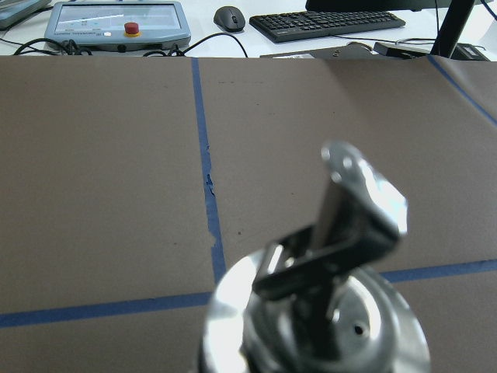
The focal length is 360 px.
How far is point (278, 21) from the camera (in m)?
0.931
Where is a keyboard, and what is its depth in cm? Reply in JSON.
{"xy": [303, 25], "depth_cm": 92.8}
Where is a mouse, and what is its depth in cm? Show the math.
Position in the image: (228, 17)
Opposite edges: (213, 19), (244, 19)
Size in the image = 244 - 213 = 31 px
Actual size ≈ 7.8 cm
Depth = focal length · actual size / size in the image = 360 · 7.8 / 31 = 90.6 cm
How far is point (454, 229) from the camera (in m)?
0.340
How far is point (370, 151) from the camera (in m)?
0.418
